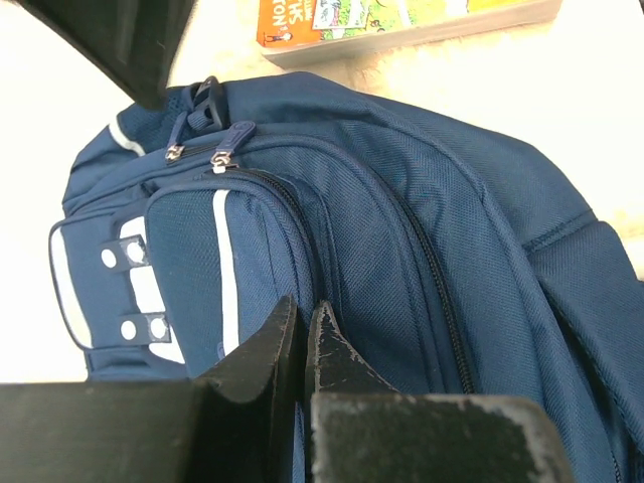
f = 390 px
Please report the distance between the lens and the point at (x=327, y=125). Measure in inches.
Depth: 8.2 inches.
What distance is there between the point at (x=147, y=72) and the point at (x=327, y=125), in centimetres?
Roughly 9.3 centimetres.
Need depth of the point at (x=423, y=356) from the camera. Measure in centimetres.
16.1 centimetres or so.
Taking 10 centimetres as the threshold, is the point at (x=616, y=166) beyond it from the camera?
Yes
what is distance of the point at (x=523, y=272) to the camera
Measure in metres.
About 0.160 metres.
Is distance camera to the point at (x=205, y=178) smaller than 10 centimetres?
No
